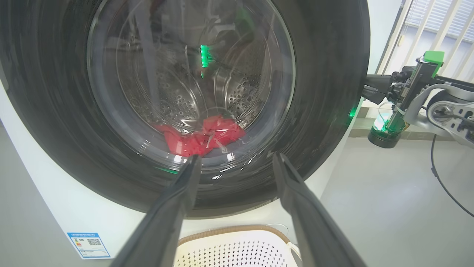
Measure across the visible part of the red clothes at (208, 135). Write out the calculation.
Physical size ≈ 16.0 cm
Endpoints: (166, 143), (243, 130)
Apparent size = √((243 − 166)² + (143 − 130)²) = 78 px
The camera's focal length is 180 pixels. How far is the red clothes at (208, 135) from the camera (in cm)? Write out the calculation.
Distance from the camera = focal length × physical size / apparent size = 180 × 16.0 / 78 = 36.9 cm
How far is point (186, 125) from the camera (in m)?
0.39
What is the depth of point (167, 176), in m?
0.33
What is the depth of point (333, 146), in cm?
29.8
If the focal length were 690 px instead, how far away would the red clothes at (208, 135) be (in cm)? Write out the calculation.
Distance from the camera = focal length × physical size / apparent size = 690 × 16.0 / 78 = 141.5 cm
